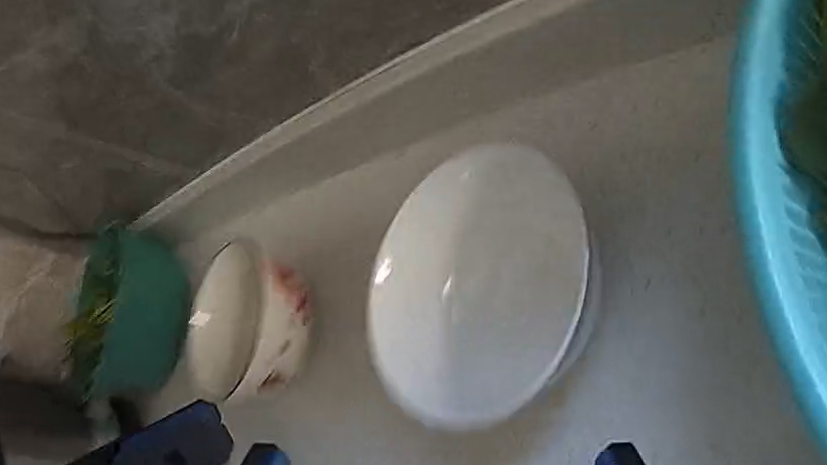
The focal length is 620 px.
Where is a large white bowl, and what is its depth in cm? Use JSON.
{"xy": [483, 268], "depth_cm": 32.1}
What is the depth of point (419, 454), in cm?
34.5
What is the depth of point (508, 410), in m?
0.277
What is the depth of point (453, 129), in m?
0.387
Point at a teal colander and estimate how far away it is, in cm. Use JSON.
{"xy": [807, 304], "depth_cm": 13.6}
